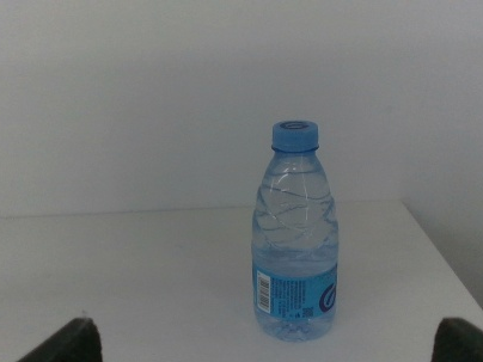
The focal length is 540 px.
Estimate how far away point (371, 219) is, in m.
0.618
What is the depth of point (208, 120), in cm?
60.9
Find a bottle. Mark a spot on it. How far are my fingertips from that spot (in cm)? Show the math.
Where the fingertips would meet: pixel (267, 358), depth ≈ 11.9 cm
Bottle: pixel (294, 238), depth ≈ 39.0 cm
Ahead = object depth - fingertip depth = 39.0 - 11.9 = 27.1 cm
Right of the fingertips ≈ 3.5 cm
Down from the fingertips ≈ -1.5 cm
Straight-line distance = √(ahead² + right² + down²) = √(27.1² + 3.5² + (-1.5)²) = 27.4 cm
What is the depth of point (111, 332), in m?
0.444
